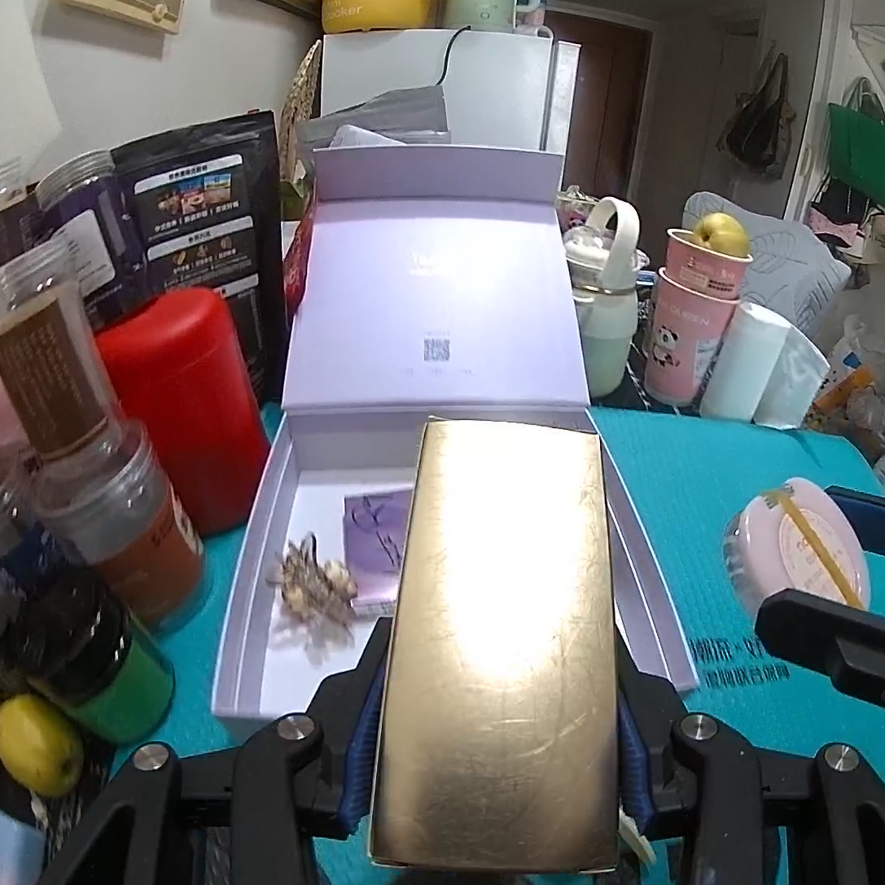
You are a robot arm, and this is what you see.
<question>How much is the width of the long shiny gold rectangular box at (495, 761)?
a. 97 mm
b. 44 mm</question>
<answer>b</answer>
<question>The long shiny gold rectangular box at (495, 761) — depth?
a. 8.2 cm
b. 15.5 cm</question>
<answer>a</answer>
